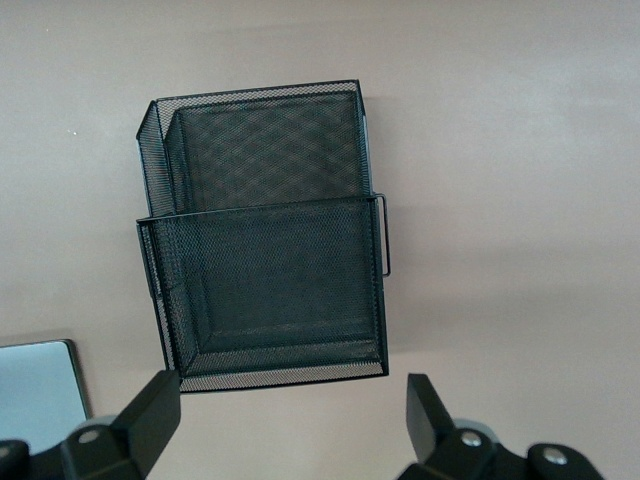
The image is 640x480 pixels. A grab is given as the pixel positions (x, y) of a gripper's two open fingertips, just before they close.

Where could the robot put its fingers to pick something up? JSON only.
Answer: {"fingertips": [[364, 305], [389, 304]]}

